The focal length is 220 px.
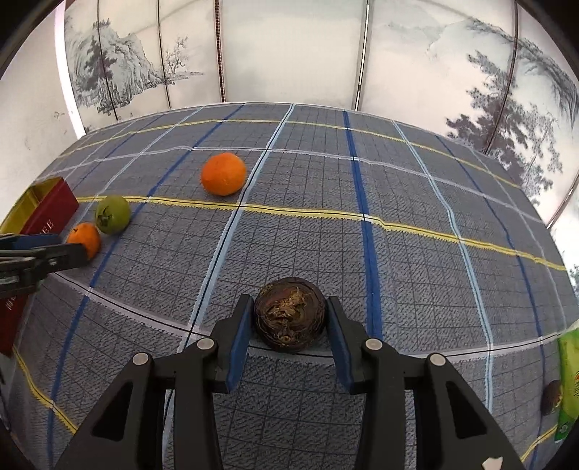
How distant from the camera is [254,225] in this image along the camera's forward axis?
0.558ft

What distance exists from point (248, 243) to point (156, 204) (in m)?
0.110

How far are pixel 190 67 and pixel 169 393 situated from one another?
42.37 inches

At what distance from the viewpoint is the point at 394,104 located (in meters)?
0.563

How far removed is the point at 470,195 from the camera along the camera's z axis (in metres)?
0.218

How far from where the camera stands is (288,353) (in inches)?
4.24

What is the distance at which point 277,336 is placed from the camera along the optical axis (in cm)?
10.1

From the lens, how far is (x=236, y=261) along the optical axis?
148mm

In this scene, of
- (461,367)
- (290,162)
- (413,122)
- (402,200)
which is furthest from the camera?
(413,122)

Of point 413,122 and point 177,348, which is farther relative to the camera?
point 413,122

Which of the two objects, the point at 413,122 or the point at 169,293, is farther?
the point at 413,122

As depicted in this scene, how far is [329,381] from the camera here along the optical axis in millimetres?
99

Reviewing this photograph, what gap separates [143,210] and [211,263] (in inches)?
4.16

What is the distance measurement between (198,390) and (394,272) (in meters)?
0.139

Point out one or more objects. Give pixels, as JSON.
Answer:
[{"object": "folding screen", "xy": [290, 51]}]

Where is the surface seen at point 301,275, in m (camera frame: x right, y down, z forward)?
(0.009, 0.019, 0.142)

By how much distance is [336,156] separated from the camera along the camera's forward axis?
24.5 centimetres

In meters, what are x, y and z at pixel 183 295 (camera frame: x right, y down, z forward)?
(-0.067, 0.032, 0.131)
